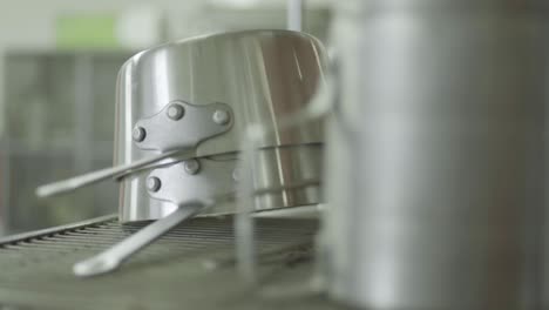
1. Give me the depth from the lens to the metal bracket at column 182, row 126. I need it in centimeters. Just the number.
97.4
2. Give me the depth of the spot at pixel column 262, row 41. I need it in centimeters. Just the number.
100.4
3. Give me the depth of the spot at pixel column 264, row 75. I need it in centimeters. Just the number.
99.7
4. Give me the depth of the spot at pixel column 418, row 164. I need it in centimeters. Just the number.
71.1
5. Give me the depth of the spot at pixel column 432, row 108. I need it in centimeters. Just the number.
71.0
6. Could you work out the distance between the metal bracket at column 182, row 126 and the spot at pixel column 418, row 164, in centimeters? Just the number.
31.3
